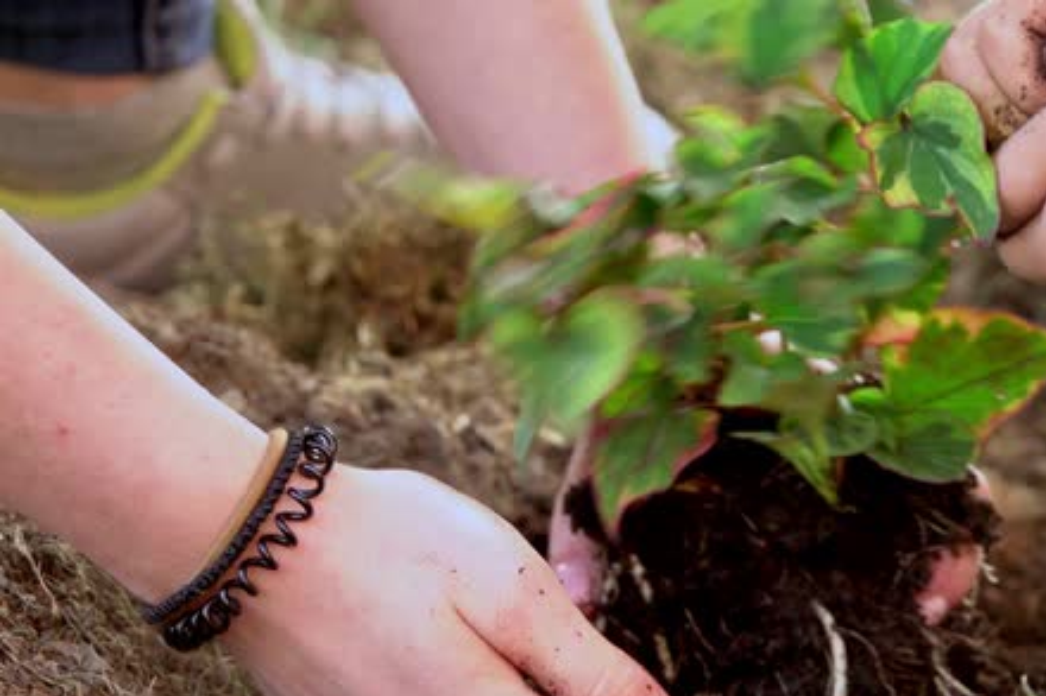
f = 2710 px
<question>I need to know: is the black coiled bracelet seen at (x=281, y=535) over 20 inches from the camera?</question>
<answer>yes</answer>
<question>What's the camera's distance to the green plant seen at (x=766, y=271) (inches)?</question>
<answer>26.2 inches</answer>
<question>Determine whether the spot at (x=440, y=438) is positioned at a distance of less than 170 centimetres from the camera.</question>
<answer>yes</answer>
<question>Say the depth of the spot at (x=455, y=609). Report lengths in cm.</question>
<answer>66.3 centimetres</answer>
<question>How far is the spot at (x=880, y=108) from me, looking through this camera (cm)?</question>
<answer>68.5 centimetres</answer>
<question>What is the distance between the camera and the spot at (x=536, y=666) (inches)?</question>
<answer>26.4 inches</answer>
